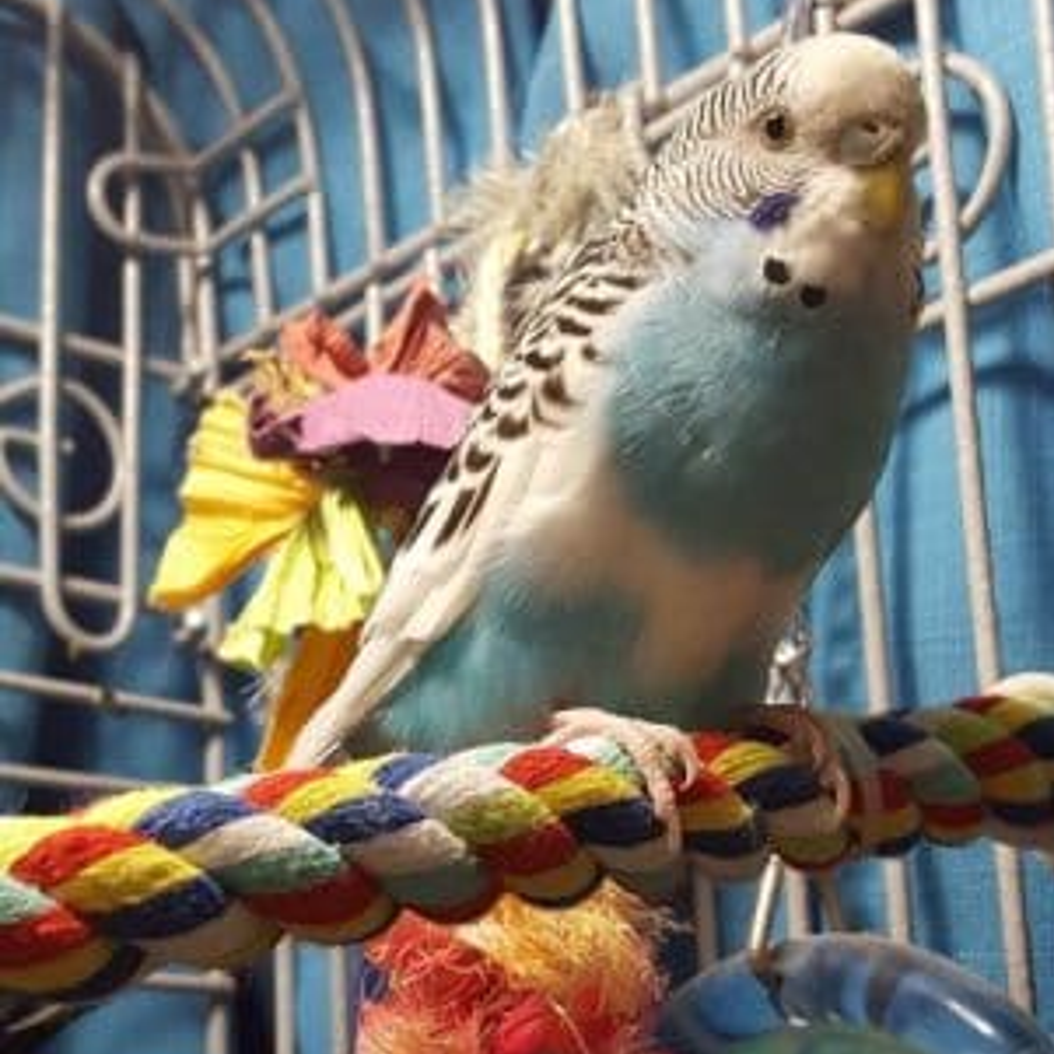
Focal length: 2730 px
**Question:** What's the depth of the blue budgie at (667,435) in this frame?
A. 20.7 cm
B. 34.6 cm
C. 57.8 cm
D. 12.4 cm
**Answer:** B

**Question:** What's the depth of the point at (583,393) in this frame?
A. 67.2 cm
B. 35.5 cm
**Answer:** B

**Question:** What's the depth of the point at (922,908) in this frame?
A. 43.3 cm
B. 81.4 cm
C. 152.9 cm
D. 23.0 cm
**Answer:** A

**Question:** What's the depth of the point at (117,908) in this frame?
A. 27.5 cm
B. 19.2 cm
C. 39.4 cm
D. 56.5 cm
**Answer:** A

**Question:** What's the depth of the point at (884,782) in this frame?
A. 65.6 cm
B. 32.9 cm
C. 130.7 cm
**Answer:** B

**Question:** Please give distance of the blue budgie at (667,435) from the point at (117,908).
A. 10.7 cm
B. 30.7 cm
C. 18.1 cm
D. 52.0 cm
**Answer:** A

